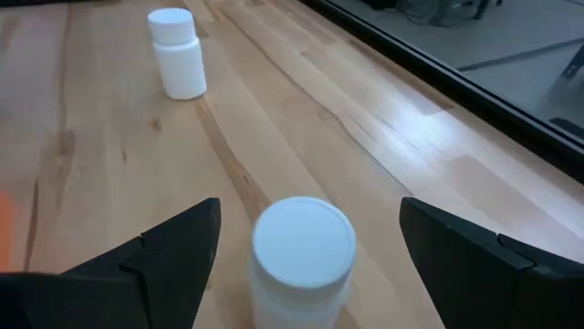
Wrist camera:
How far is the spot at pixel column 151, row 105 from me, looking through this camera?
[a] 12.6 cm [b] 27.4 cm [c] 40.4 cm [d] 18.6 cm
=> [b] 27.4 cm
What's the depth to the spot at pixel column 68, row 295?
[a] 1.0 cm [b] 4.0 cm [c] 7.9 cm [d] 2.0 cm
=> [b] 4.0 cm
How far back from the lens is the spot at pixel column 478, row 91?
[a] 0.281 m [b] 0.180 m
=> [a] 0.281 m
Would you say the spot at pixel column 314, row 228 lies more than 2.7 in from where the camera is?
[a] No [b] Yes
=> [b] Yes
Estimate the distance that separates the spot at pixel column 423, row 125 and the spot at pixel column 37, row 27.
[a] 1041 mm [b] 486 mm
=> [b] 486 mm
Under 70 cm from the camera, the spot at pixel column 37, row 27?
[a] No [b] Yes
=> [b] Yes
